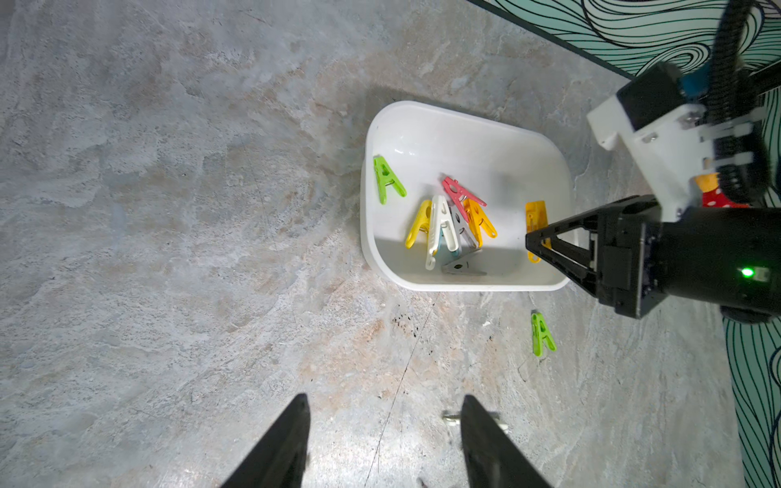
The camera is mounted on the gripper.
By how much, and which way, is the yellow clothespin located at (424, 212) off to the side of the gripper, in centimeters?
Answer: 4.4 right
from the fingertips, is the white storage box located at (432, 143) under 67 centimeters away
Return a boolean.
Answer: True
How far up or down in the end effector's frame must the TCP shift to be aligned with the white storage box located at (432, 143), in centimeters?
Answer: 4.8 up
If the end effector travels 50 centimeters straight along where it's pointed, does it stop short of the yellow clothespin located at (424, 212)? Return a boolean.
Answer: False
